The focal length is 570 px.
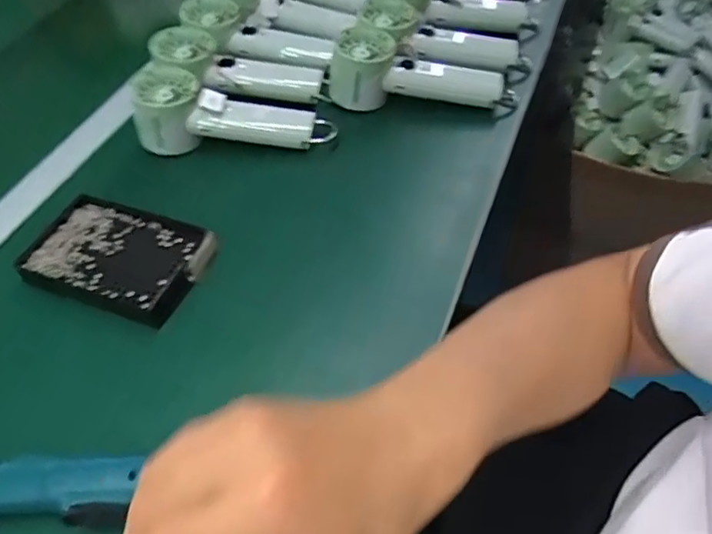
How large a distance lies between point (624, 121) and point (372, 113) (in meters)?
0.59

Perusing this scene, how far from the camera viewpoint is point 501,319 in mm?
371

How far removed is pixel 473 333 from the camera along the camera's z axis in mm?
356

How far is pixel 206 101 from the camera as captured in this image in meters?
0.54

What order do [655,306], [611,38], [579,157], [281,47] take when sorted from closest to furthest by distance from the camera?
1. [655,306]
2. [281,47]
3. [579,157]
4. [611,38]

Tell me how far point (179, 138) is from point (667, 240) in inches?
17.16

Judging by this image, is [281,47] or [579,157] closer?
[281,47]

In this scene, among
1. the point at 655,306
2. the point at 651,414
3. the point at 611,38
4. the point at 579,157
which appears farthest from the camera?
the point at 611,38

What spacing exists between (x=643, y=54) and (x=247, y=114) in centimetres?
88.1

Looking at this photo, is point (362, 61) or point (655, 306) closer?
point (655, 306)

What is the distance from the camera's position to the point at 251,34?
649mm

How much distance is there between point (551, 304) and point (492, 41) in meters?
0.37

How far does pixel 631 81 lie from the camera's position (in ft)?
3.27

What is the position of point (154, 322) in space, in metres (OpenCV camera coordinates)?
(-0.158, 0.044, 0.448)

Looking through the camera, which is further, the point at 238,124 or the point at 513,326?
the point at 238,124

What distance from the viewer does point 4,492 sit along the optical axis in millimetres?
343

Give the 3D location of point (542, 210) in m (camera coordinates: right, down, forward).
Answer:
(0.348, -0.105, 1.065)

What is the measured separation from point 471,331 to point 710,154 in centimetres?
83.3

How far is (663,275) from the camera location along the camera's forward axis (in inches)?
13.97

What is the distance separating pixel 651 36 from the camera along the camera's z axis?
1.11 metres

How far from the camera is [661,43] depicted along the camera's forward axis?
114.1 centimetres

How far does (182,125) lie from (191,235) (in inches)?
5.37

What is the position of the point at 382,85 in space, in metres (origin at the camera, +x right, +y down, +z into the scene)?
(0.027, -0.185, 0.580)
